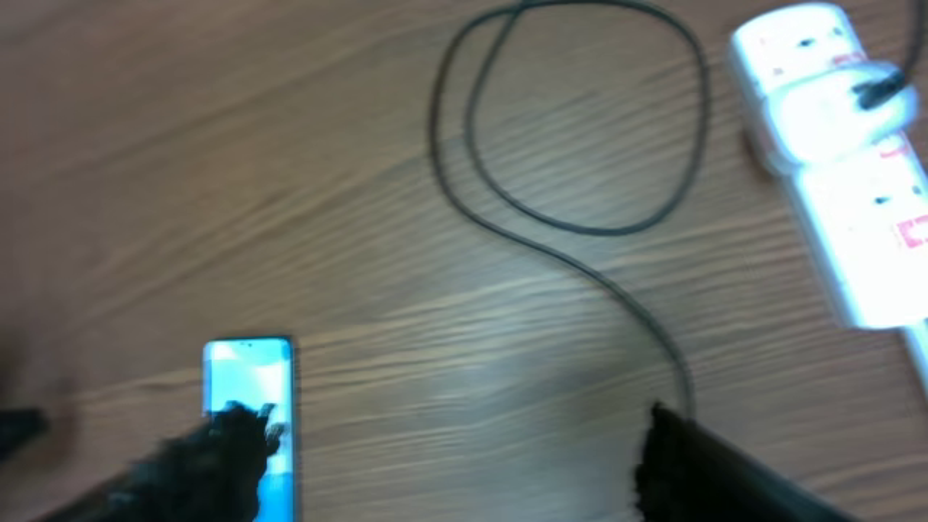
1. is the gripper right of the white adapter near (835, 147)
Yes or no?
No.
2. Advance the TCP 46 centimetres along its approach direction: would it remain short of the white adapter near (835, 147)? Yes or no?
No.
